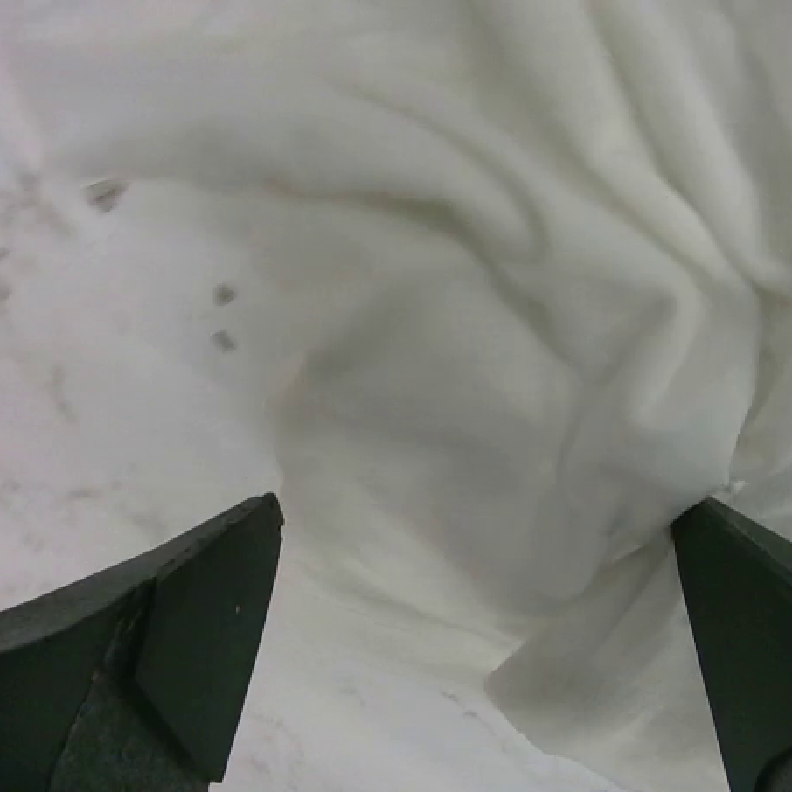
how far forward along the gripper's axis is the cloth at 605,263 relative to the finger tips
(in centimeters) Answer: approximately 2.9 centimeters
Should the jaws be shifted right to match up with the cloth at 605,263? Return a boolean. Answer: true
